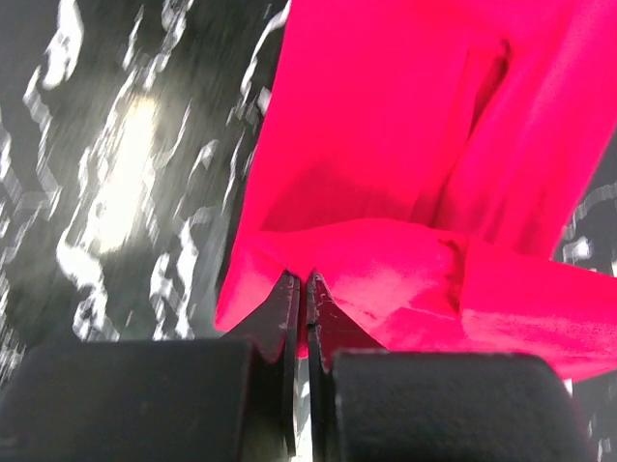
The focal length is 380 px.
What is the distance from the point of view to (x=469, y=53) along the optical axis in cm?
21.0

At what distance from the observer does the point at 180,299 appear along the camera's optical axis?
0.242 meters

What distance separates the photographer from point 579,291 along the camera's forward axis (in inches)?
6.91

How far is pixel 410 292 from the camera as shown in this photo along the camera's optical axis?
19.1cm

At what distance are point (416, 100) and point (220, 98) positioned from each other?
0.358 feet

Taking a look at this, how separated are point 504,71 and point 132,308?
0.877 ft

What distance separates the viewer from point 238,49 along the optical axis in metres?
0.201

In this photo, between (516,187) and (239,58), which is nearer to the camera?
(239,58)

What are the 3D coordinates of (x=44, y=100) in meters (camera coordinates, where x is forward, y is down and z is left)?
(0.195, -0.068, 0.137)

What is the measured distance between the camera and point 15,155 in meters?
0.201

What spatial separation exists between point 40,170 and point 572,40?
304 millimetres

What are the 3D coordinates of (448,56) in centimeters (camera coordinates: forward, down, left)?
(20.7, -9.6, -7.7)

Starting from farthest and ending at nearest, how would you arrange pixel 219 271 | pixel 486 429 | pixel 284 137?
pixel 219 271 → pixel 284 137 → pixel 486 429

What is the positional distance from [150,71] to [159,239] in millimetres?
94

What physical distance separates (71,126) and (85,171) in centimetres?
2.5

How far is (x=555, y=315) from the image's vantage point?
0.174 metres

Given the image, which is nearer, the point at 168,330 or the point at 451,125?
the point at 451,125

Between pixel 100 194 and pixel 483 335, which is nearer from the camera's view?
pixel 483 335

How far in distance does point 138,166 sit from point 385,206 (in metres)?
0.144

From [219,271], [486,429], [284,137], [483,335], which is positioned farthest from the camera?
[219,271]

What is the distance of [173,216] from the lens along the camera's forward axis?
224mm

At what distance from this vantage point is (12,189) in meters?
0.206

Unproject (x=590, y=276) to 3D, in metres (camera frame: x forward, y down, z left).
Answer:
(0.182, 0.023, -0.138)
